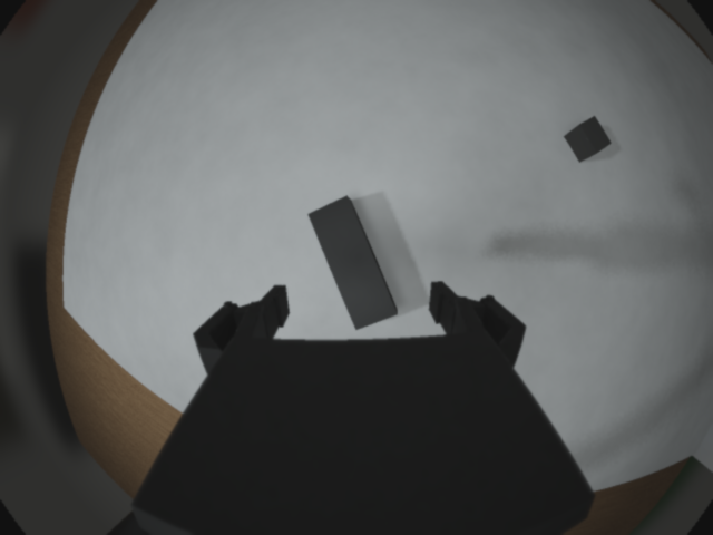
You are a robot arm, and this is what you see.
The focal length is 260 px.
What's the camera depth reading for the block at pixel [352, 263]? No need to be exact. Use a full sentence.
The distance between the lens and the block at pixel [352, 263] is 22 centimeters.
Estimate depth: point [115, 139]. No need to be exact. Use a full sentence.
Relative to the camera, point [115, 139] sits at a depth of 31 centimeters.
What depth would a depth sensor at the camera report for point [185, 234]? No need to be exact. Use a full sentence.
Along the camera's viewing axis, point [185, 234] is 28 centimeters out.
what is distance of point [369, 323] to the camera
No need to be exact. Use a full sentence.
Seen from the camera, point [369, 323] lies at a depth of 22 centimeters.
How far apart, point to point, are point [136, 81] and point [115, 139]? No need to be exact. Use a full sentence.
The actual distance between point [136, 81] and point [115, 139] is close to 13 centimeters.
Please estimate how far the block at pixel [352, 263] lies from point [217, 119]. No need to be exact. Use a full sentence.
Measured point to point, the block at pixel [352, 263] and point [217, 119] are 25 centimeters apart.
